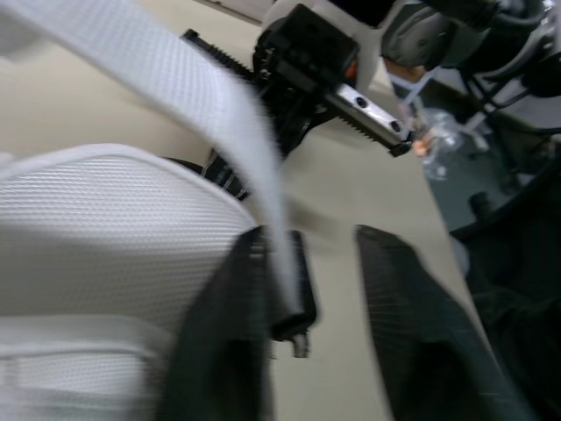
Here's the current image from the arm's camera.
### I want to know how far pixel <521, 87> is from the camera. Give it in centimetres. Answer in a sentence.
The camera sees pixel <521, 87> at a depth of 29.8 cm.

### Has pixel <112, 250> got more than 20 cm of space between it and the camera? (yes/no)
no

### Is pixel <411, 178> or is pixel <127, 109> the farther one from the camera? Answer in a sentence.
Ranking pixel <411, 178> and pixel <127, 109> by depth, the farther comes out as pixel <411, 178>.

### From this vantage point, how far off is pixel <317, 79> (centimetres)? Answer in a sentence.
Pixel <317, 79> sits 14.5 cm from the camera.

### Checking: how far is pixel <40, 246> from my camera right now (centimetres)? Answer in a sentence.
In camera coordinates, pixel <40, 246> has a depth of 8.7 cm.

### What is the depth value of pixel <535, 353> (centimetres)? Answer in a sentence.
Along the camera's viewing axis, pixel <535, 353> is 25.2 cm out.

